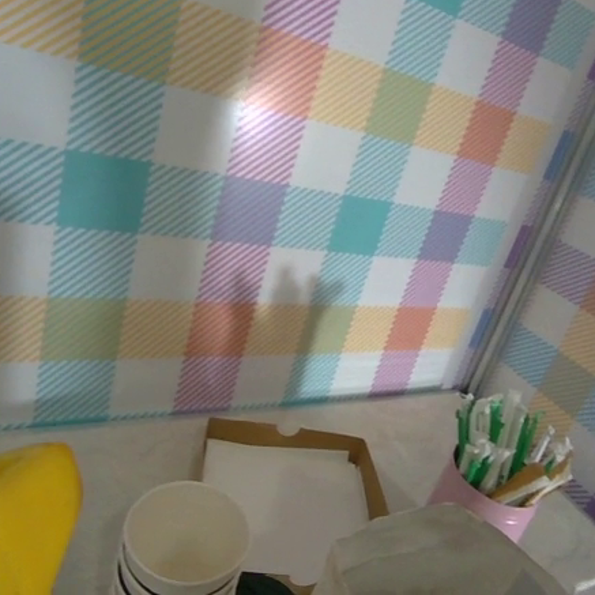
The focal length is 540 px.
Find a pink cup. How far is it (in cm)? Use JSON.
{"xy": [511, 520], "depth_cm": 53.8}
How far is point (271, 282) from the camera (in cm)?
75.3
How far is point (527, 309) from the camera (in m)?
1.016
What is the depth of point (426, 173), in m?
0.805
